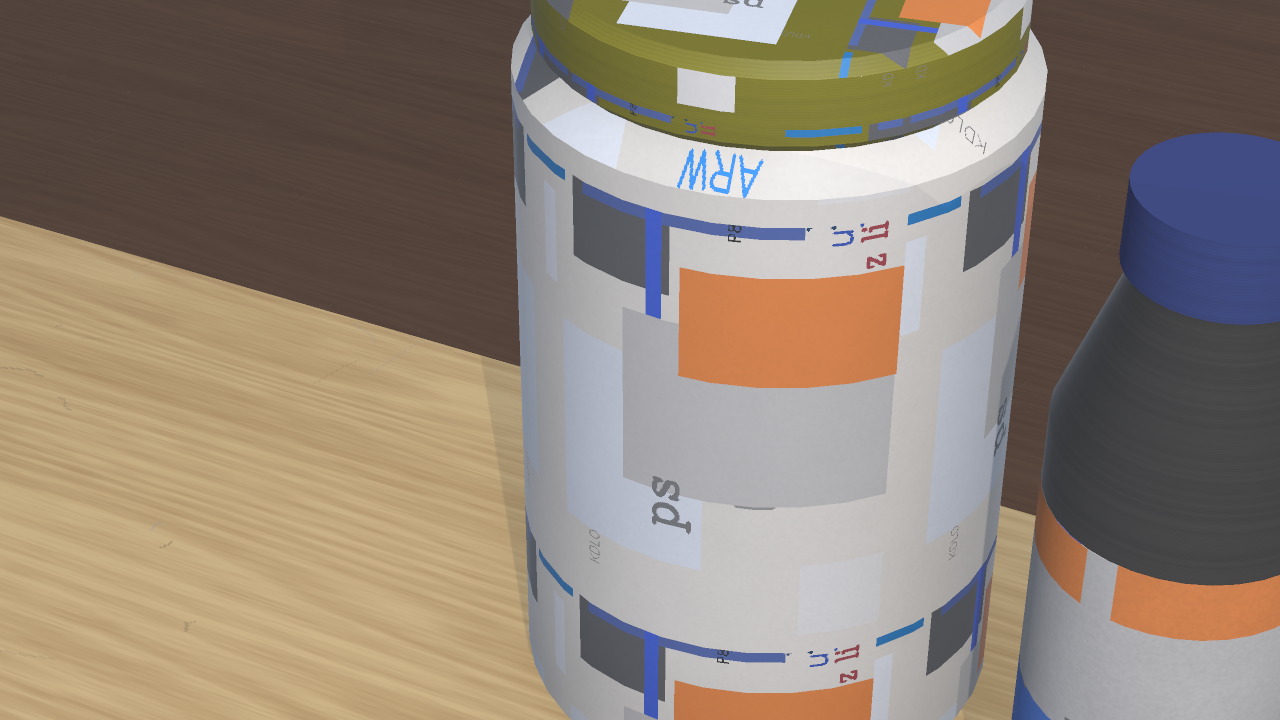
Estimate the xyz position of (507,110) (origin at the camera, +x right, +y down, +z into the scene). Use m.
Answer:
(-0.120, -0.226, 2.299)

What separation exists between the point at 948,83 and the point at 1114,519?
68 mm

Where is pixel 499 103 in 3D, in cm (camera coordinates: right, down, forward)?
(-12.8, -23.4, 231.0)

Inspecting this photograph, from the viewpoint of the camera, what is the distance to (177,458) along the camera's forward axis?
0.523 meters

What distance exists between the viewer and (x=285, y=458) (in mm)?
523

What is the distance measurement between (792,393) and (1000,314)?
1.54 inches

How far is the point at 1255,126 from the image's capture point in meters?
2.278

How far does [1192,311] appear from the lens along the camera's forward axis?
0.352 meters

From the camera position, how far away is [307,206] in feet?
7.112

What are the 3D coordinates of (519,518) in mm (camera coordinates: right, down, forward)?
(-24, 32, 507)

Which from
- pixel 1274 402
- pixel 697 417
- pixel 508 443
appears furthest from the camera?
pixel 508 443

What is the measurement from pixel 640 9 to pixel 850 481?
8.3 centimetres

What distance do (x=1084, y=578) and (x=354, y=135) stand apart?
1.926 meters

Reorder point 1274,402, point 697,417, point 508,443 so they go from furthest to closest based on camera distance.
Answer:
point 508,443
point 697,417
point 1274,402

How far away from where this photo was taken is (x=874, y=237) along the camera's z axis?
14.73 inches

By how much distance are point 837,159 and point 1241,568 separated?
0.083 m

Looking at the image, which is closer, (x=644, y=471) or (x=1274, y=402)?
(x=1274, y=402)

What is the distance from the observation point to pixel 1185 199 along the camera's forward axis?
35.3 centimetres

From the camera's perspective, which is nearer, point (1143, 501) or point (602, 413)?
point (1143, 501)

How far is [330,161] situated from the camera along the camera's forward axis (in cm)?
222.7

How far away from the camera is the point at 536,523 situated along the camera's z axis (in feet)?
1.443

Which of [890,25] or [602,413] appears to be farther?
[602,413]

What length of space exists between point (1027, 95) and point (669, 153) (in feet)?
0.192
